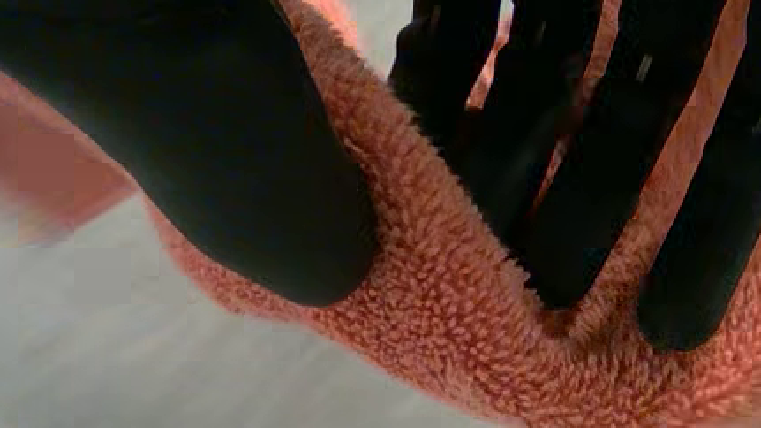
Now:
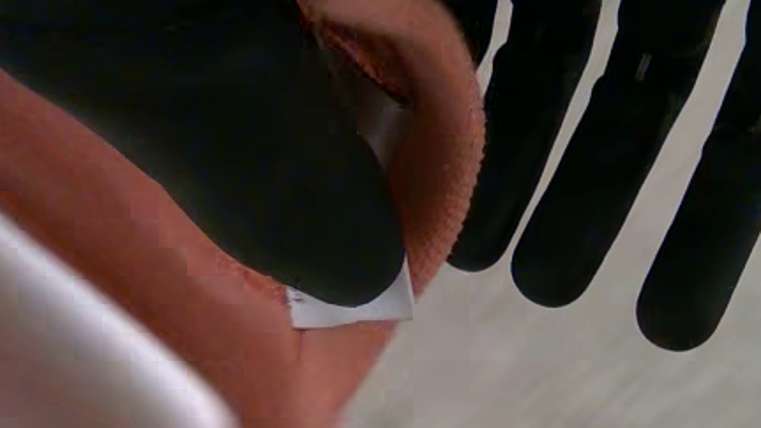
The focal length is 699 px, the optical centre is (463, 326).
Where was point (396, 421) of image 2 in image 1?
out of view
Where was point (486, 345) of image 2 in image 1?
out of view
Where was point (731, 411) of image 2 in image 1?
out of view
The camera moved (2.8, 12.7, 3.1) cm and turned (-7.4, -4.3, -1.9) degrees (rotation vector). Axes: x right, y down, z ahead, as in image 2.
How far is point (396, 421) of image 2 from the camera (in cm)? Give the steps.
Same point in image 1: out of view, so can't triangulate
Estimated depth ≈ 53.4 cm
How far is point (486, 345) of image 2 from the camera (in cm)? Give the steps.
Same point in image 1: out of view, so can't triangulate
Estimated depth ≈ 52.1 cm
